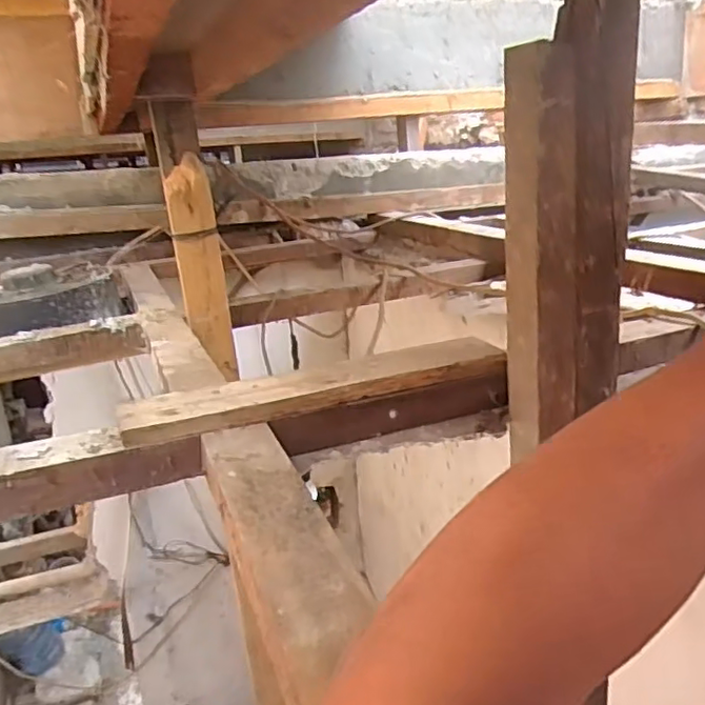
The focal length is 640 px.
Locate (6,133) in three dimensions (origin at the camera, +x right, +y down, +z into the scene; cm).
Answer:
(-89.7, -56.9, 166.6)

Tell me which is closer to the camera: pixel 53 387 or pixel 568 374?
pixel 568 374

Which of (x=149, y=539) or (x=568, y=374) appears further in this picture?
(x=149, y=539)

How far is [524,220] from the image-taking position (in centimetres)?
60.2

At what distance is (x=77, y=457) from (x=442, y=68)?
1923mm

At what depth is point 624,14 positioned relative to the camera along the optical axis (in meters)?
0.577

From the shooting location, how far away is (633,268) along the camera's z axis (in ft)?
3.061

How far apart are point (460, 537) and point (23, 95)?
179.9cm

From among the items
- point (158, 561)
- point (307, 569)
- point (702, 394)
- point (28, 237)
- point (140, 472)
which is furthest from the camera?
point (158, 561)

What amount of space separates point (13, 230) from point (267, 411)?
1.159m

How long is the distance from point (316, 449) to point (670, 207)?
1925 mm

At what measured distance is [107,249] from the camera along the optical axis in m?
1.585

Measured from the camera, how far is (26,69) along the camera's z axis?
5.344 ft

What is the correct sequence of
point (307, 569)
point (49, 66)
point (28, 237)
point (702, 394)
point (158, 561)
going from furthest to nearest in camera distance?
point (158, 561) → point (49, 66) → point (28, 237) → point (307, 569) → point (702, 394)

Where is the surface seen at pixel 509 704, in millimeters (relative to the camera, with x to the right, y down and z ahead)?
(52, 116, 211)

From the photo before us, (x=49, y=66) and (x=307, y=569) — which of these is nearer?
(x=307, y=569)

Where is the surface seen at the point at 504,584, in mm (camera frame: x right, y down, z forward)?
(52, 79, 220)

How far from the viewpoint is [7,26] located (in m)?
1.590

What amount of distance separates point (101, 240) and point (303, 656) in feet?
4.727

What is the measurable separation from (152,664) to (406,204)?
1531 mm

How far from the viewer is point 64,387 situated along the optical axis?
1.659 metres

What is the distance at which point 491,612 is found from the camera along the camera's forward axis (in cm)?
21.4

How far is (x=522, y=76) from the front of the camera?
57.4cm
